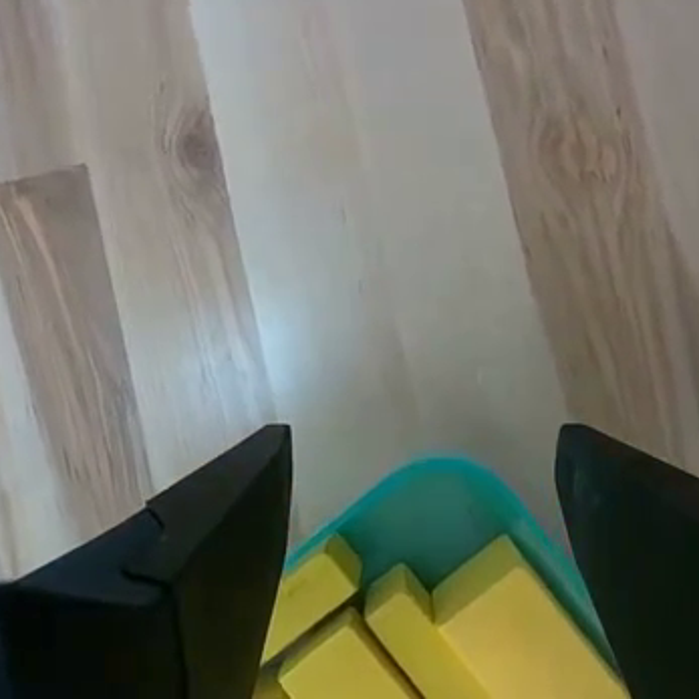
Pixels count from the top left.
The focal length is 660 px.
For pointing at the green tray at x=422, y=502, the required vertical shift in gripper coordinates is down.
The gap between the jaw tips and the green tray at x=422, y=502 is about 0.100 m.
